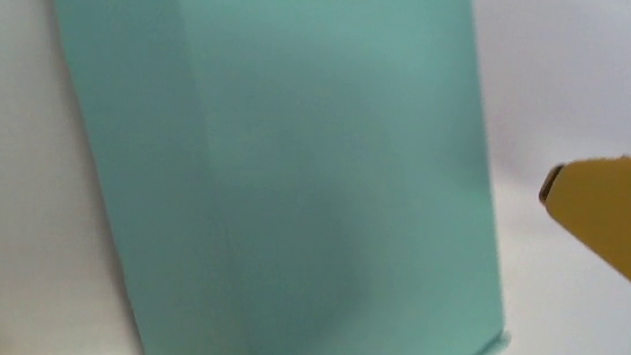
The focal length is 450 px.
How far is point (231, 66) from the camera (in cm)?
8.5
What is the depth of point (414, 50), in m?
0.117
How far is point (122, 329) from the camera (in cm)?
12.2
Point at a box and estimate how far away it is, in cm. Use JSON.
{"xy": [312, 213], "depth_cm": 9.8}
